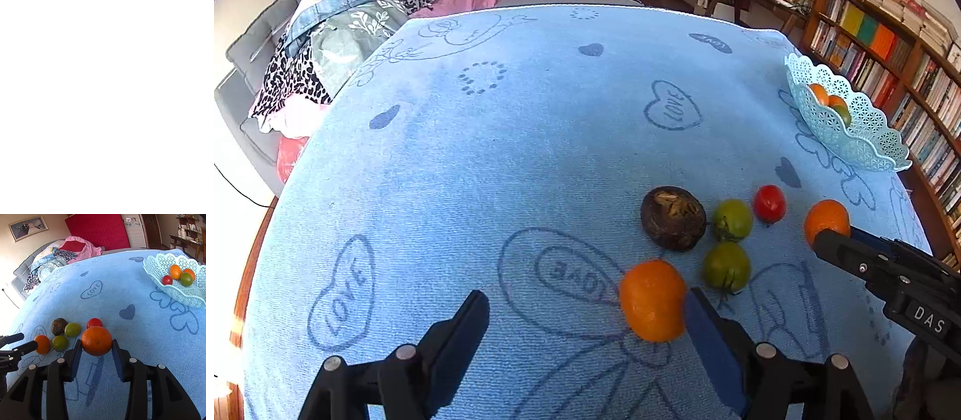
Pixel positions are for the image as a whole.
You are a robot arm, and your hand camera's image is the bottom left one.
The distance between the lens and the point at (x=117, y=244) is 230.3 cm.
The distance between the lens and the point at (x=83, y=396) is 10.7 cm.
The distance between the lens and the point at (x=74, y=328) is 16.8 cm.
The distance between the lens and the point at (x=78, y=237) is 160.9 cm.
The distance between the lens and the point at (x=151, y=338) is 13.6 cm.
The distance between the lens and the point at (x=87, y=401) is 10.0 cm.
